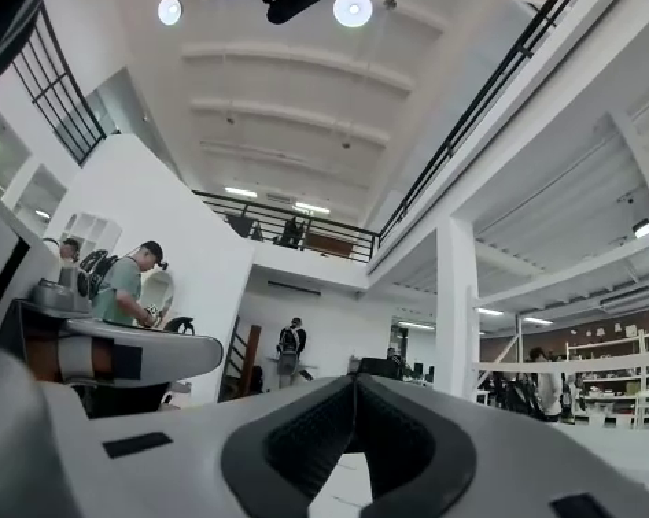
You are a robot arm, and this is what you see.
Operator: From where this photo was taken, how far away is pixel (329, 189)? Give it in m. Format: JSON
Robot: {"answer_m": 6.48}
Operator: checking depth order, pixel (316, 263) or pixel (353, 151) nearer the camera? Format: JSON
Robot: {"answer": "pixel (316, 263)"}
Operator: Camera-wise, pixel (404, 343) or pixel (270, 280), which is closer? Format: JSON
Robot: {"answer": "pixel (270, 280)"}
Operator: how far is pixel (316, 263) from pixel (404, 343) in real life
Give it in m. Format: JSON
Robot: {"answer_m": 3.82}
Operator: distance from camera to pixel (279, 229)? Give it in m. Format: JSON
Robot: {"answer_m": 4.34}
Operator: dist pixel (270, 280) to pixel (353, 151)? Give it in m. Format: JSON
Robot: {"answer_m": 3.82}
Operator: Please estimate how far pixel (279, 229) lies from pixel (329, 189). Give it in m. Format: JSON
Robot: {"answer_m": 2.89}
